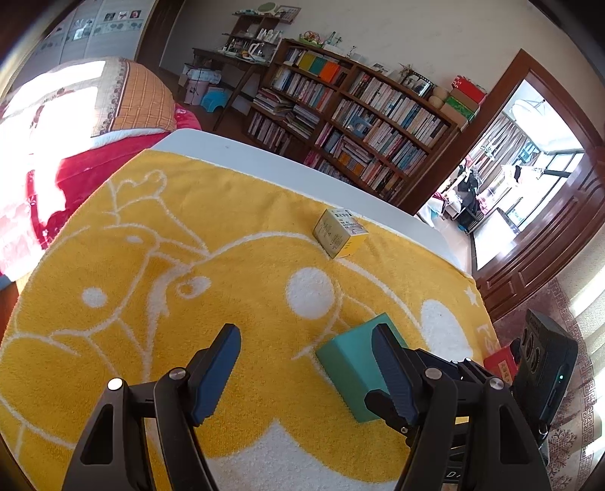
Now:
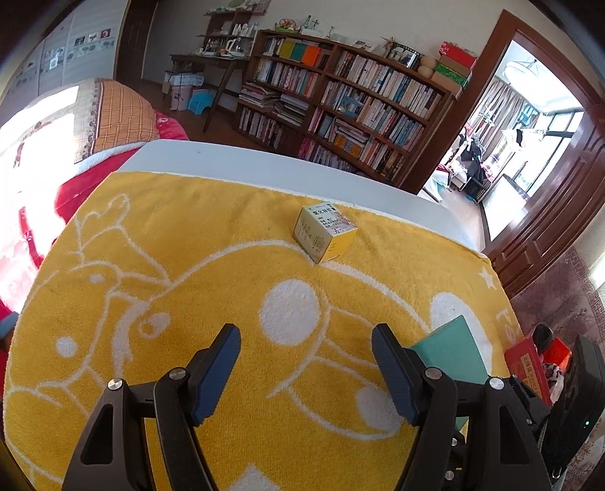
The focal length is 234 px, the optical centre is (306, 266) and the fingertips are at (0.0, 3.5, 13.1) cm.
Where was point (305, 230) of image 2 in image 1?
[326, 229]
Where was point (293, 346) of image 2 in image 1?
[313, 319]
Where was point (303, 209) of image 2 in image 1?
[327, 210]
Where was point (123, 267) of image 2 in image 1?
[162, 234]
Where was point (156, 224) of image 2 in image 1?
[193, 202]
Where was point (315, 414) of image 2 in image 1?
[330, 378]
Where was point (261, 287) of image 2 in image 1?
[287, 270]
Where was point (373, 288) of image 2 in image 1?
[376, 286]
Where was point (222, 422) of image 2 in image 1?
[252, 378]
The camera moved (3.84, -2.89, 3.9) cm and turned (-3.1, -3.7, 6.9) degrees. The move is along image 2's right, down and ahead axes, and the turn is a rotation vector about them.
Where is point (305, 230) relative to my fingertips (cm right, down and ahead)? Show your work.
Same point in image 1: (326, 229)
Lens distortion: small
Without the rotation = (326, 229) rotated by (3.1, 3.7, -6.9) degrees = (336, 213)
Disparity in x = 336 − 305 = 31 px
Pixels from centre = 336 − 306 = 30 px
Depth = (focal length × move right − pixels from centre × move ahead) / disparity = (234 × 3.84 − 30 × 3.9) / 31 = (898.56 − 117) / 31 = 781.56 / 31 = 25.2 cm
Right of the camera = (x − centre x) × depth / focal length = (305 − 306) × 25.2 / 234 = -0.1 cm
Down from the camera = (y − centre y) × depth / focal length = (230 − 266) × 25.2 / 234 = -3.9 cm
Offset = (right, down, depth) − fingertips = (-0.1, -3.9, 25.2) − (0.0, 3.5, 13.1) = (-0.1, -7.4, 12.1) cm
Between the fingers? no
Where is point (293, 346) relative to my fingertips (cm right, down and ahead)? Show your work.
Same point in image 1: (313, 319)
Lens distortion: small
Without the rotation = (313, 319) rotated by (3.1, 3.7, -6.9) degrees = (334, 304)
Disparity in y = 304 − 346 = -42 px
Pixels from centre = 304 − 266 = 38 px
Depth = (focal length × move down − pixels from centre × move ahead) / disparity = (234 × (-2.89) − 38 × 3.9) / (-42) = (-676.26 − 148.2) / (-42) = -824.46 / (-42) = 19.6 cm
Right of the camera ≈ -1.1 cm
Down from the camera ≈ 7.1 cm
Offset = (right, down, depth) − fingertips = (-1.1, 7.1, 19.6) − (0.0, 3.5, 13.1) = (-1.1, 3.6, 6.5) cm
Between the fingers? no
